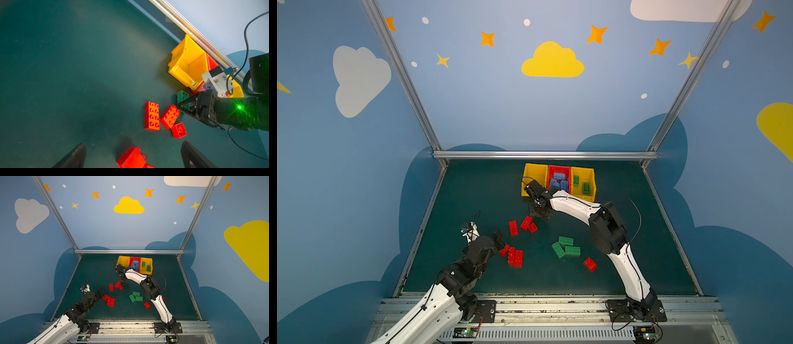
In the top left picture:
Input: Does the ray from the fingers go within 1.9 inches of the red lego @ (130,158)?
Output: no
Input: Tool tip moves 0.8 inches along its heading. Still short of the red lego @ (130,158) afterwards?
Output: yes
